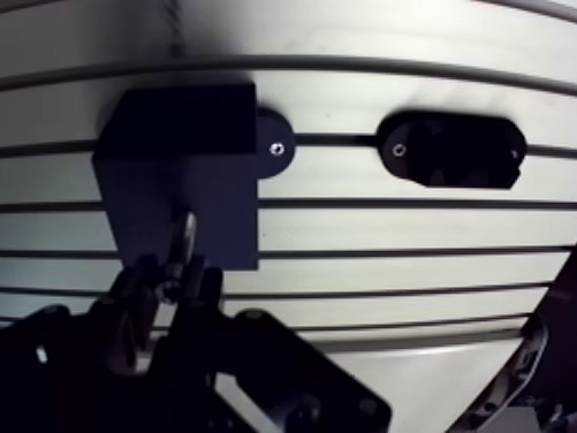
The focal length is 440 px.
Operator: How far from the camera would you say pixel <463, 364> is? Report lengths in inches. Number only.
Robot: 17
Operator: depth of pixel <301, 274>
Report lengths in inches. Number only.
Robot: 14
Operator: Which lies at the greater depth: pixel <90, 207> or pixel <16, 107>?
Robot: pixel <90, 207>
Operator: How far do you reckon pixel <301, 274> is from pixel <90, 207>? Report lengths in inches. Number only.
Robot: 7
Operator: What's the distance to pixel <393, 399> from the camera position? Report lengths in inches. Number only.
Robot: 19
